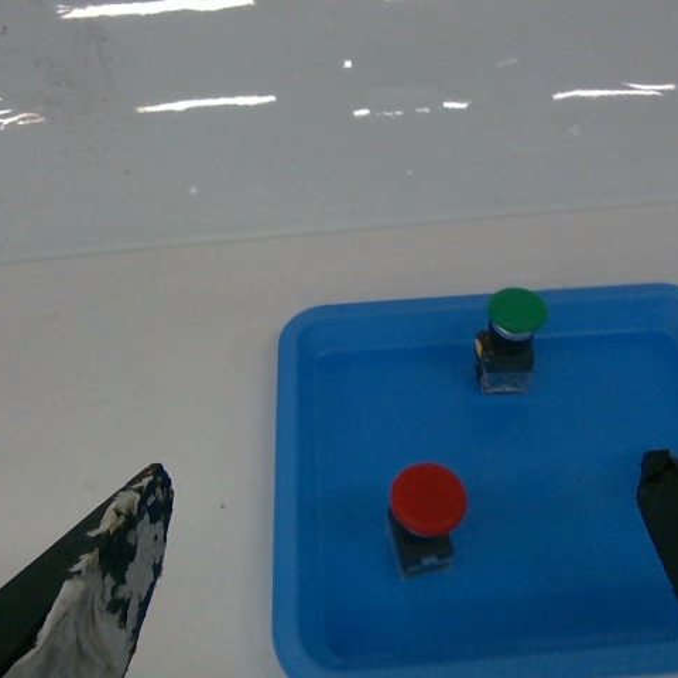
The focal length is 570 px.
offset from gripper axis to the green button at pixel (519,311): right 9cm, then down 9cm
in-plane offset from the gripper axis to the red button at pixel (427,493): right 3cm, then down 13cm
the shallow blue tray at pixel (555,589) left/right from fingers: right 10cm
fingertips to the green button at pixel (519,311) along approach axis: 25cm
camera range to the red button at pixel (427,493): 28cm
